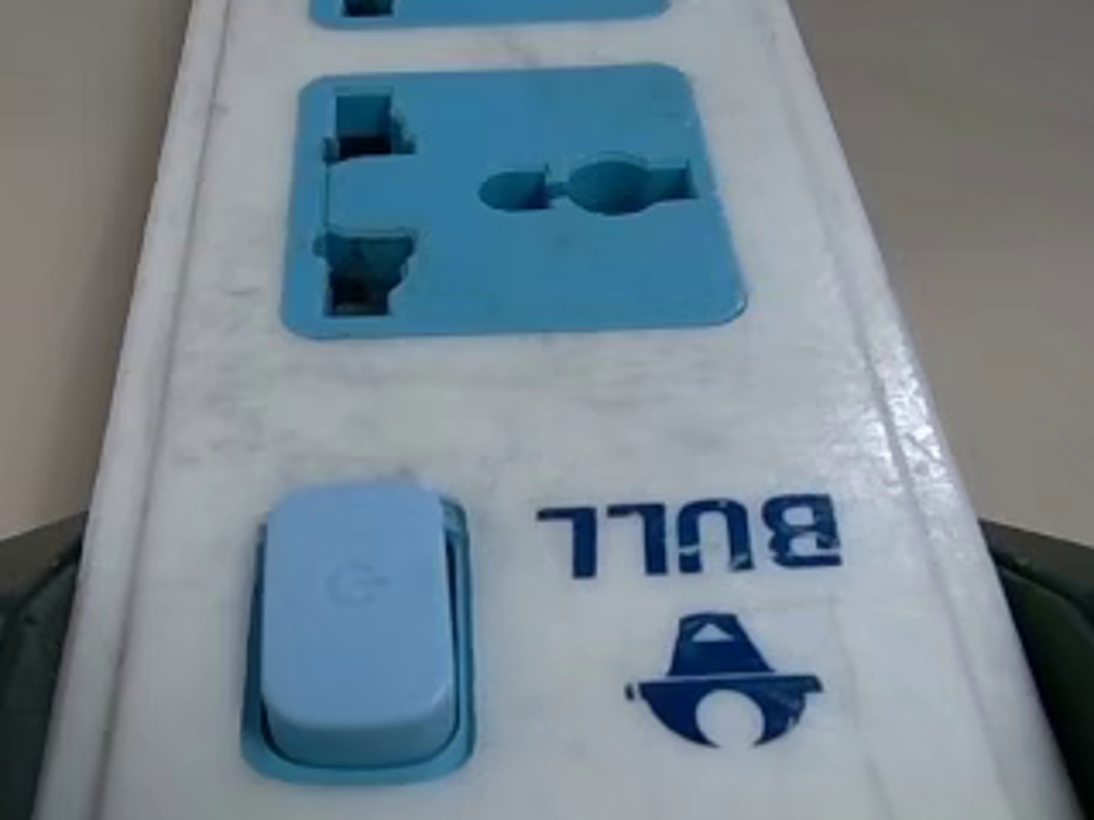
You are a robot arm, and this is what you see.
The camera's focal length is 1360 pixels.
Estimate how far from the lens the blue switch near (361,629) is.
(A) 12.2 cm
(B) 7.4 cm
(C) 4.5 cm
B
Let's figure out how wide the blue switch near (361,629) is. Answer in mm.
11 mm
